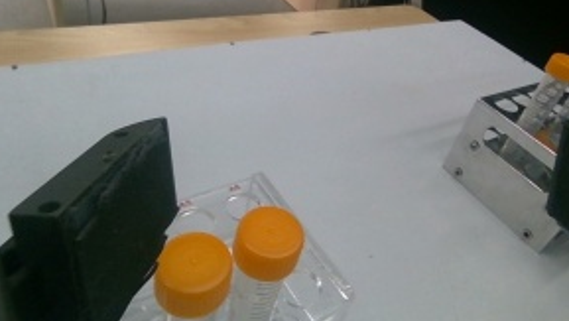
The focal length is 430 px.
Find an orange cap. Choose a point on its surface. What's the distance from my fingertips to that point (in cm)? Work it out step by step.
Where the fingertips would meet: at (354, 139), depth ≈ 11.2 cm
Orange cap: at (193, 272), depth ≈ 11.3 cm
Forward = object depth - fingertip depth = 11.3 - 11.2 = 0.1 cm
Right of the fingertips ≈ -4.2 cm
Down from the fingertips ≈ 3.5 cm
Straight-line distance = √(forward² + right² + down²) = √(0.1² + (-4.2)² + 3.5²) = 5.5 cm
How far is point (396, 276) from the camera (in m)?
0.275
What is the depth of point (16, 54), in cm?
40.1
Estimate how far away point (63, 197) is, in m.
0.064
